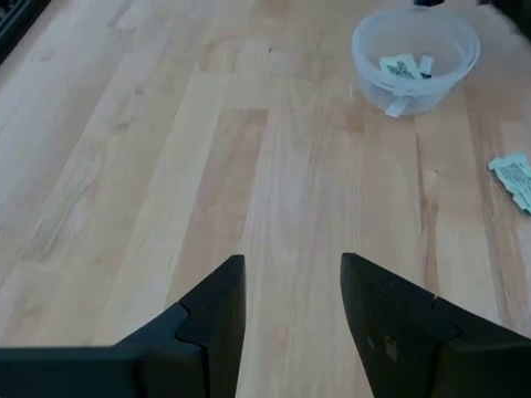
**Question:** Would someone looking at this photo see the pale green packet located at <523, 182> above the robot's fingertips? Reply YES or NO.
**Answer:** YES.

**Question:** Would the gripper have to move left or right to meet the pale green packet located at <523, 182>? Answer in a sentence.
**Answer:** The lateral correction needed for the pale green packet located at <523, 182> is to the right.

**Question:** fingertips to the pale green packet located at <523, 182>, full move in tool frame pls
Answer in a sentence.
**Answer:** The gripper should go 20.4 centimeters right, 2.7 centimeters down and 17.9 centimeters forward.

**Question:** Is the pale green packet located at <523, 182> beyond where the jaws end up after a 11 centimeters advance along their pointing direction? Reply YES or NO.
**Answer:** YES.

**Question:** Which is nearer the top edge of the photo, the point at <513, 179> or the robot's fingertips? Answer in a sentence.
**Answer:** The point at <513, 179> is nearer the top of the photo than the robot's fingertips.

